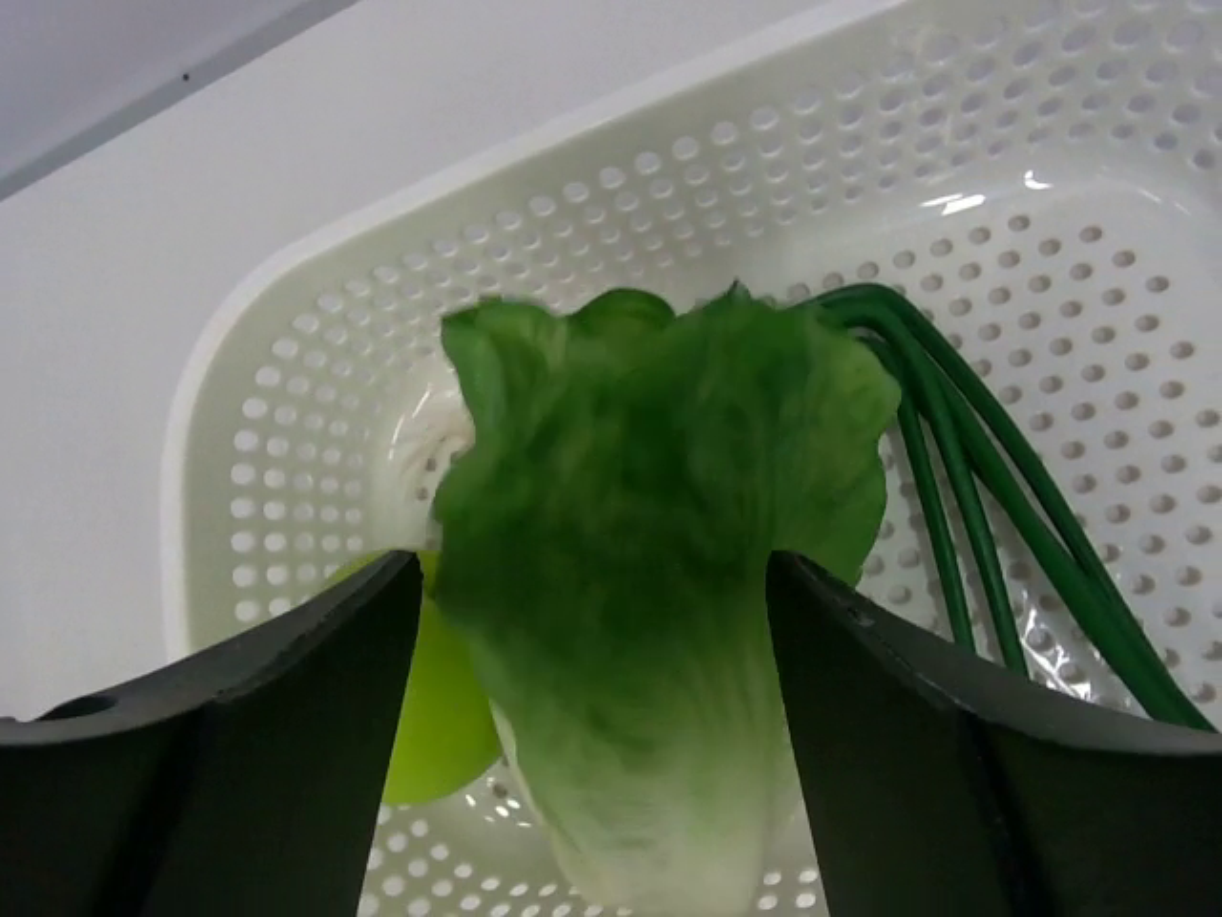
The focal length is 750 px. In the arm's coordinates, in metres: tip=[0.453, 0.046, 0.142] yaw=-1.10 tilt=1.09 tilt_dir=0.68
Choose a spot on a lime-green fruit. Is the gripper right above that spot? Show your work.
Lime-green fruit: at (447, 746)
Where the gripper would land: (592, 566)
Offset right in the picture ≈ -0.067 m
Offset up in the picture ≈ -0.049 m
Picture right, in the arm's axes = (cos(yaw), sin(yaw)) = (cos(-1.10), sin(-1.10)) = (0.454, -0.891)
Picture up, in the arm's axes = (-sin(yaw), cos(yaw)) = (0.891, 0.454)
Move = offset right × picture right + offset up × picture up = -0.067 × (0.454, -0.891) + (-0.049) × (0.891, 0.454) = (-0.074, 0.037) m
Goal = tip + move = (0.453, 0.046) + (-0.074, 0.037) = (0.379, 0.083) m
Length of the move = √((-0.074)² + 0.037²) = 0.083 m
Lined up (within 0.02 m)? 0.083 ≥ 0.02, so no
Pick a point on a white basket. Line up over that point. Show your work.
White basket: at (1012, 167)
Where the gripper would land: (592, 566)
Offset right in the picture ≈ 0.099 m
Offset up in the picture ≈ 0.127 m
Picture right, in the arm's axes = (cos(yaw), sin(yaw)) = (cos(-1.10), sin(-1.10)) = (0.454, -0.891)
Picture up, in the arm's axes = (-sin(yaw), cos(yaw)) = (0.891, 0.454)
Move = offset right × picture right + offset up × picture up = 0.099 × (0.454, -0.891) + 0.127 × (0.891, 0.454) = (0.158, -0.031) m
Goal = tip + move = (0.453, 0.046) + (0.158, -0.031) = (0.611, 0.015) m
Length of the move = √(0.158² + (-0.031)²) = 0.161 m
Already lined up (within 0.02 m)? 0.161 ≥ 0.02, so no
